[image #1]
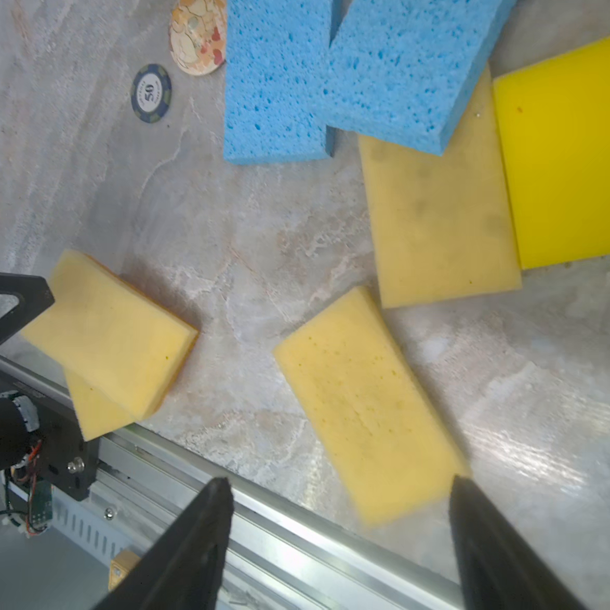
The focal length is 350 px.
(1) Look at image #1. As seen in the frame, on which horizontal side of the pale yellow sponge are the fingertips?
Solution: left
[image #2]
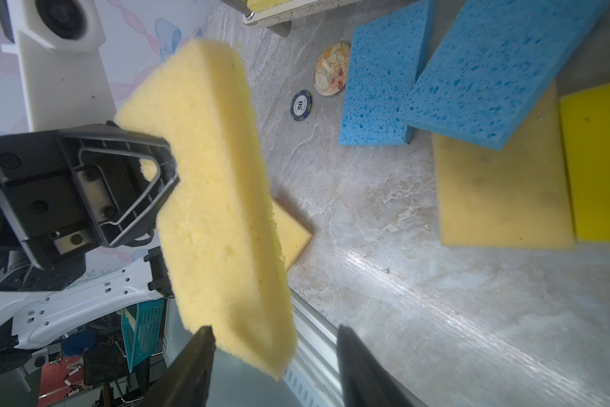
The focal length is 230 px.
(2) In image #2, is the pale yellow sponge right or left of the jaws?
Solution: left
